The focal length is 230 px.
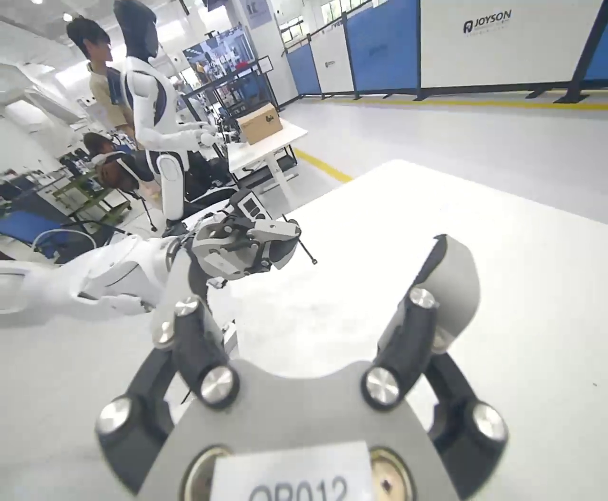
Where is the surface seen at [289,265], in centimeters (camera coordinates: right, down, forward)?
(-3.4, 5.4, 46.5)

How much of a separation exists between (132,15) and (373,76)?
2.820 m

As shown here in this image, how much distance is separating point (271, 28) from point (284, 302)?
590.0cm

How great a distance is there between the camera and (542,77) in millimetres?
1609

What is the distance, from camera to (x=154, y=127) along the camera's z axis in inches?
47.89

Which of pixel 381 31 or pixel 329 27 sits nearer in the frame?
pixel 381 31

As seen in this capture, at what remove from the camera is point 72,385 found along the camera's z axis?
1.430m

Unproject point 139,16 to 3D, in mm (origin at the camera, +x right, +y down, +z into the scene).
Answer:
(-908, -1220, 1134)

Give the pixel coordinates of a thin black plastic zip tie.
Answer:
(307, 251)

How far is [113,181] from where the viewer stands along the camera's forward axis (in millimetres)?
2055

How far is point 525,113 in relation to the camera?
1589 mm

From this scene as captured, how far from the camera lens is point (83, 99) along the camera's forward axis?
4.279 metres

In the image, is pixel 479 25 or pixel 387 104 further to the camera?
pixel 387 104

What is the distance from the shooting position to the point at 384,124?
237.2 centimetres

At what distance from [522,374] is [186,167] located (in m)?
1.892

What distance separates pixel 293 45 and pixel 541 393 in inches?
223.81

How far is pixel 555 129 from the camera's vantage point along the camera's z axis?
137.0 cm

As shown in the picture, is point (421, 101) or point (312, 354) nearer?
point (312, 354)
